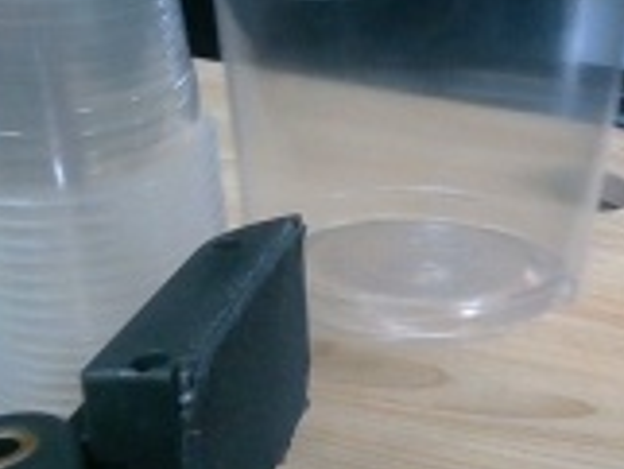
Operator: What's the z-distance of the spot at <56, 385> from the camera (cm)?
Robot: About 23.0cm
Operator: How much is the distance from the spot at <172, 242> to the spot at <141, 377> (cm)?
Robot: About 14.8cm
Operator: Of the spot at <137, 401> and the spot at <172, 242>, which sits deeper in the scene?
Robot: The spot at <172, 242>
